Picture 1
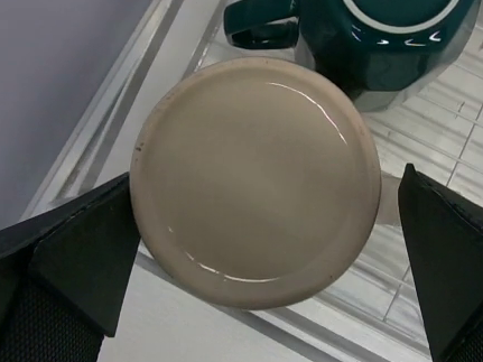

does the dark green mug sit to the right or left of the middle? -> right
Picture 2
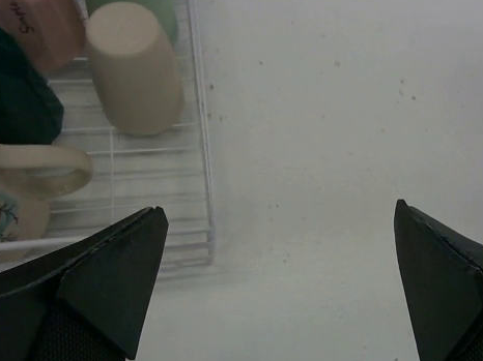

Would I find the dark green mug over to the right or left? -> left
